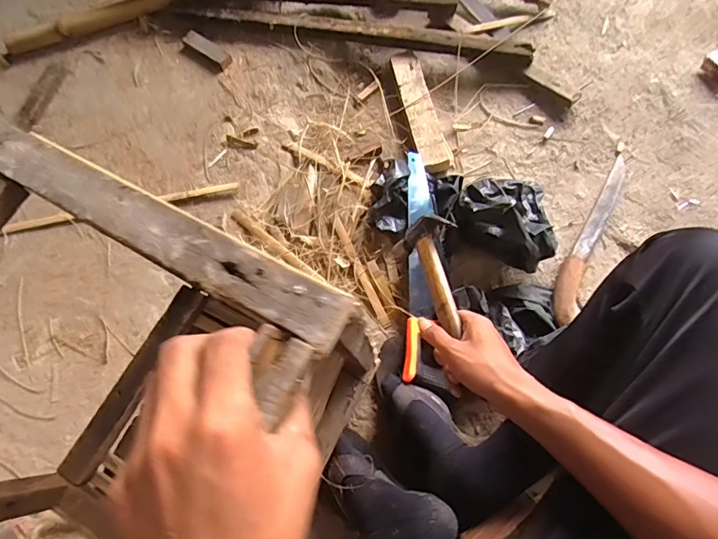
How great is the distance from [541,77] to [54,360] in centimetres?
103.1

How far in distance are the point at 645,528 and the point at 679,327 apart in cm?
19.0

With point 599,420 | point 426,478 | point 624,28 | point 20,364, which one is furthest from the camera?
point 624,28

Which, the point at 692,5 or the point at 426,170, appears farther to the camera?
the point at 692,5

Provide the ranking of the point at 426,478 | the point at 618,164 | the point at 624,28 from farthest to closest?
the point at 624,28 → the point at 618,164 → the point at 426,478

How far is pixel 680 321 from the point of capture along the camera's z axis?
0.446 m

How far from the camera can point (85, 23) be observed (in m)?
0.968

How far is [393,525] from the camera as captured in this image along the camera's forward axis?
1.916ft

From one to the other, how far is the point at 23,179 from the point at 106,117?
2.419 ft

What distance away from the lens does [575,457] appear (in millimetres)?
405

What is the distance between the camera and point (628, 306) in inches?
18.45

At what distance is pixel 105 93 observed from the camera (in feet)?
3.066

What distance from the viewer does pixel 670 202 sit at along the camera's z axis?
830 millimetres

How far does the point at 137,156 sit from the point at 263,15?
390 millimetres

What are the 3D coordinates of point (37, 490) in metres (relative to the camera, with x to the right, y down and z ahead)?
(-0.330, 0.226, 0.470)

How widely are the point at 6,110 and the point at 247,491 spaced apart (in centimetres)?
113.0

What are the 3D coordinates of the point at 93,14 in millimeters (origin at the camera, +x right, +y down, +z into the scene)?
(-555, -534, 959)

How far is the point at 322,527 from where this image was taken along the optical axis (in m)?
0.723

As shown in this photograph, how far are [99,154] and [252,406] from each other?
0.874 m

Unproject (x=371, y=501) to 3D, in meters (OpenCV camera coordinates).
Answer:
(0.018, 0.318, 0.625)

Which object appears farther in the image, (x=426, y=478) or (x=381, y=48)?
(x=381, y=48)

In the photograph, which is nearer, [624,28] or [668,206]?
[668,206]

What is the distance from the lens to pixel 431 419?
0.660m
